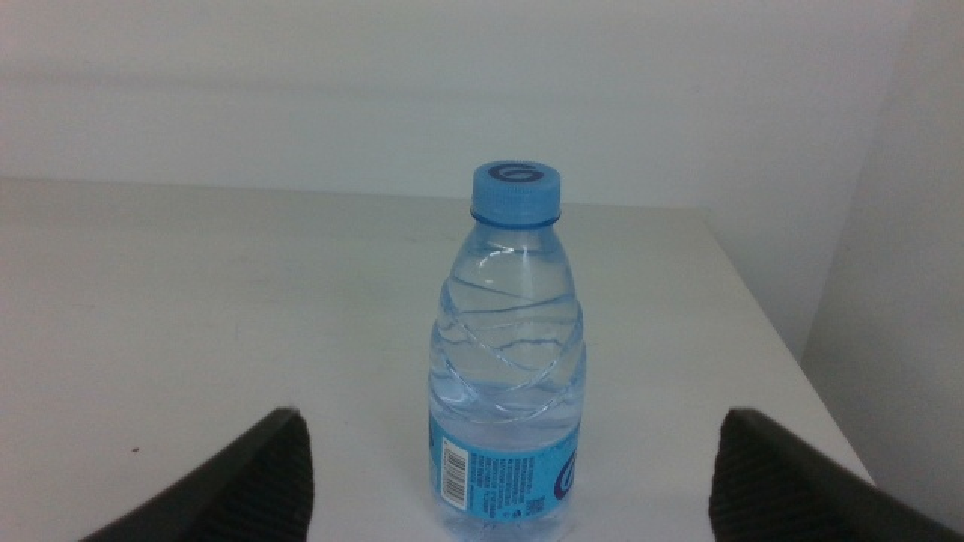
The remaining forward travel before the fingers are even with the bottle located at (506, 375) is 11.7 cm.
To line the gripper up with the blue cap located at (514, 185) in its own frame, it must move 1.8 cm up.
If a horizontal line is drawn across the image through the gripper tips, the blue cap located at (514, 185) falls above it.
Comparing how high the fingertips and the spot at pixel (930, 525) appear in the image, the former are higher.
